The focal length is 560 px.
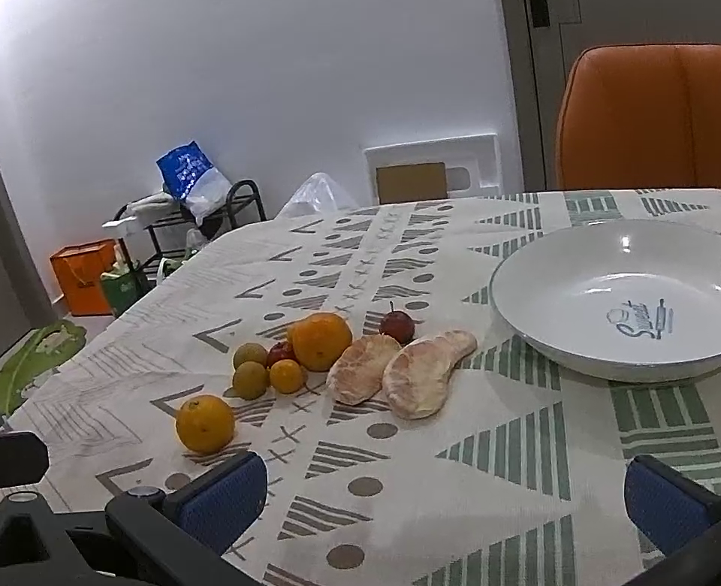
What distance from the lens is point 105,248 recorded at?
7.705 feet

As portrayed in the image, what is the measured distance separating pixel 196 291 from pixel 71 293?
236.4 centimetres

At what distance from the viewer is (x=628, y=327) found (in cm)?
35.7

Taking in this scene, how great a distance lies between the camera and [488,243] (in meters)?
0.529

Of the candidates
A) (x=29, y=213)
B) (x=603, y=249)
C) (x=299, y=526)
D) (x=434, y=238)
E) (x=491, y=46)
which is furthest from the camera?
(x=29, y=213)

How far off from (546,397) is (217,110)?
201.7 cm

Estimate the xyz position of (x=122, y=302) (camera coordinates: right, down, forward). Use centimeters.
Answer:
(-106.1, 3.0, 233.0)

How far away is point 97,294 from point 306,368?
2424mm

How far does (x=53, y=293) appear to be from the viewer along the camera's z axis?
271.9cm

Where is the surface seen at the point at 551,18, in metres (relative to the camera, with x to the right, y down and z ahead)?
(0.568, -0.874, 1.538)

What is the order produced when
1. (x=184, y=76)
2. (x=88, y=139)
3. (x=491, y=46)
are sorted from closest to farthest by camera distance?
(x=491, y=46) < (x=184, y=76) < (x=88, y=139)

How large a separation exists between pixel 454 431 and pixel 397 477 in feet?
0.149

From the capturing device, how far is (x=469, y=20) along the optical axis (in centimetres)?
162.9

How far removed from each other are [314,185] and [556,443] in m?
1.682

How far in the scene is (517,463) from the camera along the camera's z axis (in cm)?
28.2

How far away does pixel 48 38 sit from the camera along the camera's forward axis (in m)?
2.112

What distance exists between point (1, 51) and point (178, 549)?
3098 mm

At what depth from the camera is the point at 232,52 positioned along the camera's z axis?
1.927 meters

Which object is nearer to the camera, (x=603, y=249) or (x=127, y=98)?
(x=603, y=249)

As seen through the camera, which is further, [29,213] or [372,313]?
[29,213]

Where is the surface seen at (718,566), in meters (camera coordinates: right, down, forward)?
(0.047, 0.037, 0.057)

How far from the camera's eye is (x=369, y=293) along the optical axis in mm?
487

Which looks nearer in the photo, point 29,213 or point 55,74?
point 55,74
